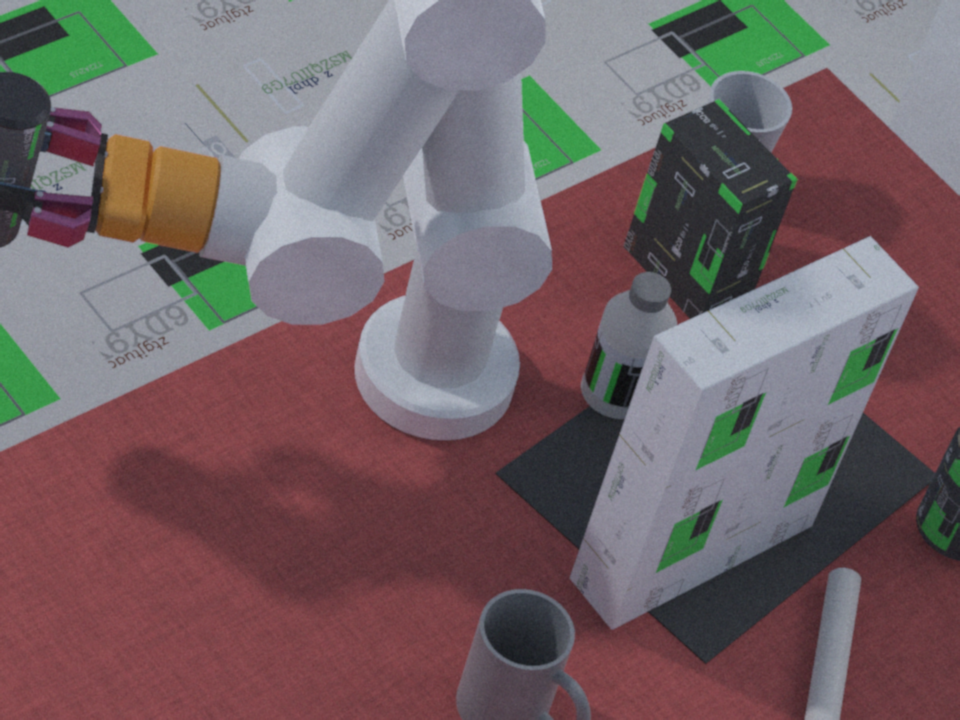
[INFO] depth at pixel column 941, row 120 (m): 2.76
[INFO] distance from the box located at column 739, row 429 to pixel column 941, row 120 (m): 0.80
[INFO] distance camera to the box located at column 739, row 429 (m): 2.05
[INFO] pixel column 437, row 137/pixel column 684, row 107 farther from lens: pixel column 684, row 107
